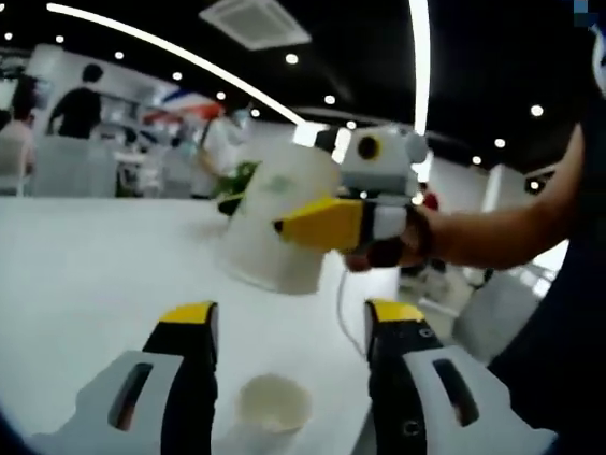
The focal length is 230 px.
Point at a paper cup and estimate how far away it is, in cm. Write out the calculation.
Position in the image: (294, 176)
Endpoints: (265, 287), (294, 144)
Apparent size = √((294 − 265)² + (287 − 144)²) = 146 px
Actual size ≈ 8.5 cm
Depth = focal length × actual size / apparent size = 230 × 8.5 / 146 = 13.4 cm
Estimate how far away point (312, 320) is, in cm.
49.4
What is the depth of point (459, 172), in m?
4.263
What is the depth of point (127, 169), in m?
2.226
